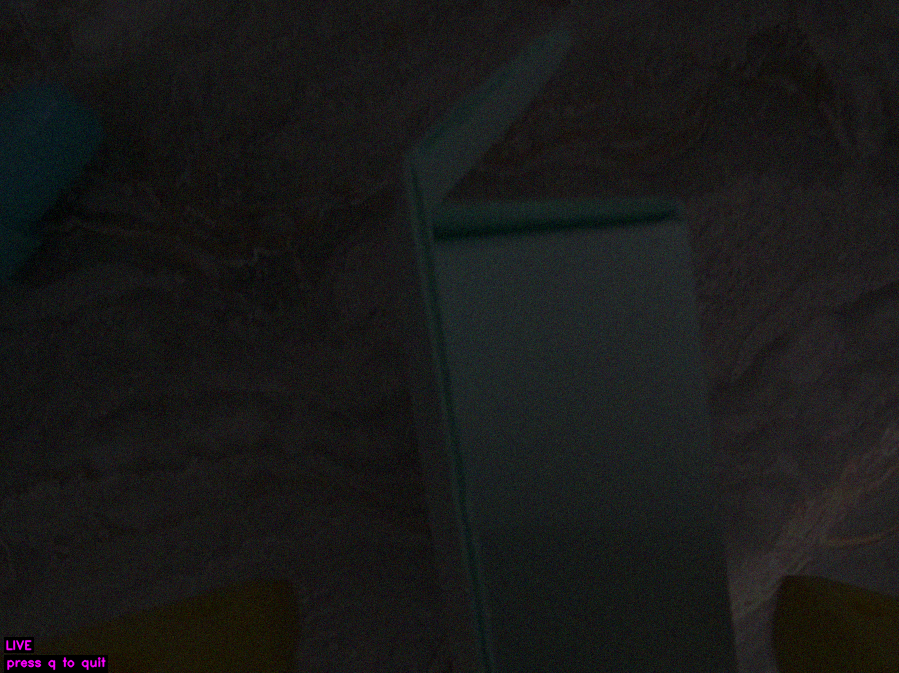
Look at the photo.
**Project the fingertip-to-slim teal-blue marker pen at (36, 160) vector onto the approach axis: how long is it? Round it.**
About 0.10 m along the axis.

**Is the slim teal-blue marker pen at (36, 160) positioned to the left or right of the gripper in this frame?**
Hmm, left.

